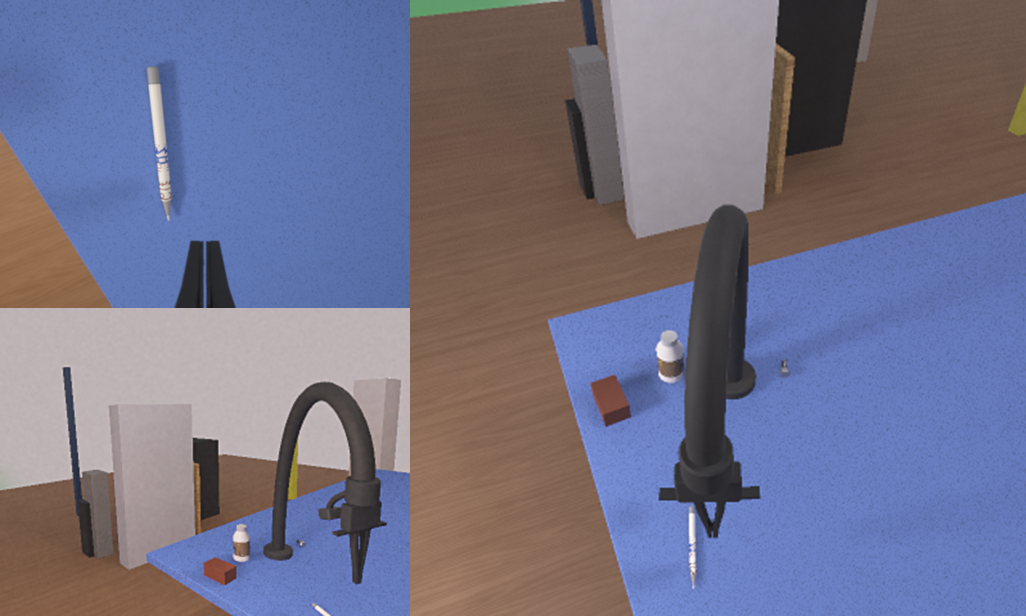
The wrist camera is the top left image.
Euclidean distance pixel x=10, y=43 to the pen at x=159, y=136: 12.4 cm
the pen at x=159, y=136 z distance from camera: 20.3 cm
front-most of pixel x=341, y=292, pixel x=137, y=162: Pixel x=137, y=162
pixel x=55, y=78 range from camera: 19.7 cm
depth to pixel x=305, y=252: 24.5 cm
depth at pixel x=179, y=36: 19.3 cm
pixel x=10, y=43 distance from viewpoint: 19.0 cm
